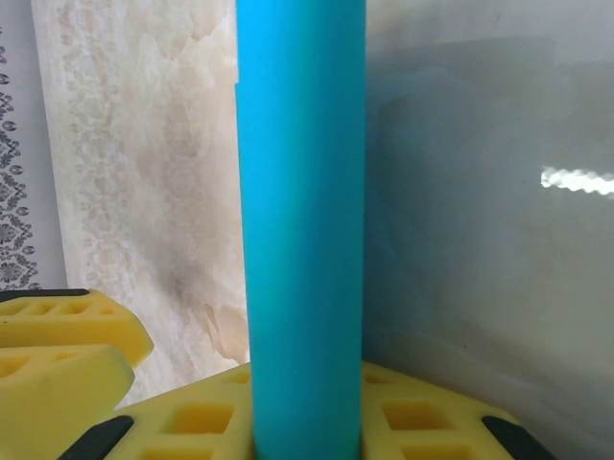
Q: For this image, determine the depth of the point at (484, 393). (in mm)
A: 70 millimeters
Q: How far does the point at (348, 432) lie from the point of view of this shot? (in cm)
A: 5.5 centimeters
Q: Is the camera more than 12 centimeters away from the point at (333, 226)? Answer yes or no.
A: no
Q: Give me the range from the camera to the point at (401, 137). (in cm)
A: 7.6 centimeters
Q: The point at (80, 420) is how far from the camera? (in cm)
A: 10.2 centimeters
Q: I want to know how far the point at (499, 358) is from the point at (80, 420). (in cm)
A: 10.7 centimeters
